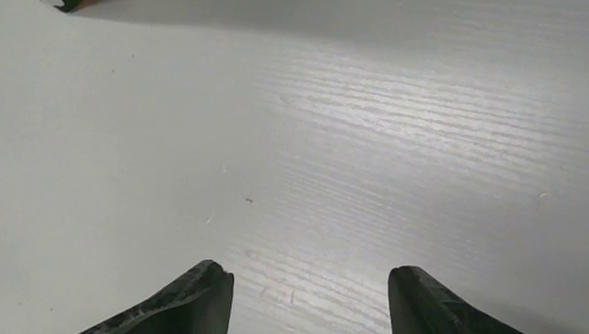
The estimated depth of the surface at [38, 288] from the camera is 13.4 inches.
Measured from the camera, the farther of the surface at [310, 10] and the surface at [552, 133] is the surface at [310, 10].
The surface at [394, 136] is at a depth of 9.9 inches.
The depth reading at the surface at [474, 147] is 9.2 inches.
